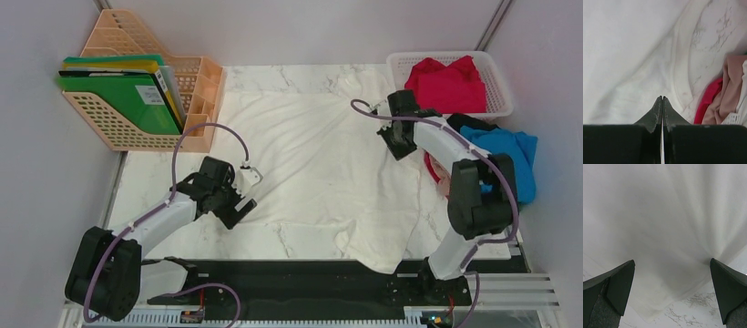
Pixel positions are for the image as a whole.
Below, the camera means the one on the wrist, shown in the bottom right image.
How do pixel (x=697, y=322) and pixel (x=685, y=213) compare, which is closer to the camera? pixel (x=685, y=213)
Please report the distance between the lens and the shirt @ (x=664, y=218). around 13.9 cm
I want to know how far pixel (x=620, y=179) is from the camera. around 13.3 cm
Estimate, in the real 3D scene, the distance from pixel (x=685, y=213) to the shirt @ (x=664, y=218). around 2.2 cm
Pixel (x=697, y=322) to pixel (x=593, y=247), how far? around 17.3 cm
